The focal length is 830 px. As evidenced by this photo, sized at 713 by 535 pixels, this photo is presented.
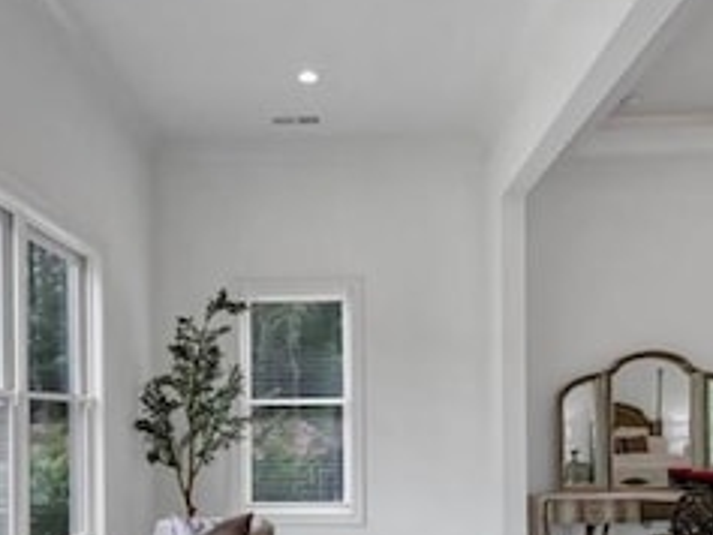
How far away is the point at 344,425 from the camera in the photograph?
21.6 feet

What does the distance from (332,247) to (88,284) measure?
209 centimetres

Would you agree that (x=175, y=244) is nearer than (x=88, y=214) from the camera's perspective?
No

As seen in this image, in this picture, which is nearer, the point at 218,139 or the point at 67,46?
the point at 67,46

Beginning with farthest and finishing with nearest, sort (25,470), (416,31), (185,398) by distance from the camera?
(185,398), (416,31), (25,470)

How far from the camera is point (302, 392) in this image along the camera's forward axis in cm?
664

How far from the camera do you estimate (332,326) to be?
22.1 ft

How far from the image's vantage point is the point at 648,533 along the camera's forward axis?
20.9ft

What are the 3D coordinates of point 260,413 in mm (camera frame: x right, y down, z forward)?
(-790, 1210, 6600)

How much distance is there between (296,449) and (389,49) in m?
3.14

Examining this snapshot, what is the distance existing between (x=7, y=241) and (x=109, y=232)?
4.70 ft

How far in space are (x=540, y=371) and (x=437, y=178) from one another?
1743 millimetres

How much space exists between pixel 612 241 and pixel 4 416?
4778 millimetres

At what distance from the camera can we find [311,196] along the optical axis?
22.5ft

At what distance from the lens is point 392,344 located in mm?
6640

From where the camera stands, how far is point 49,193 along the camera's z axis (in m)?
4.52

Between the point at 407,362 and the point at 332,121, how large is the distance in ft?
6.33

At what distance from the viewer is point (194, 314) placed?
6703 mm

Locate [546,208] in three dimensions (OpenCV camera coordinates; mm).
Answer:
(1505, -417, 6854)

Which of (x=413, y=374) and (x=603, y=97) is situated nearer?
(x=603, y=97)

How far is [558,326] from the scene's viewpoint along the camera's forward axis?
669 centimetres

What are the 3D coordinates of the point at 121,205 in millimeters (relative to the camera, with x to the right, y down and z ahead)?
(-1662, -395, 5931)

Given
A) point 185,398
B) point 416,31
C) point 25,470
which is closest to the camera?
point 25,470
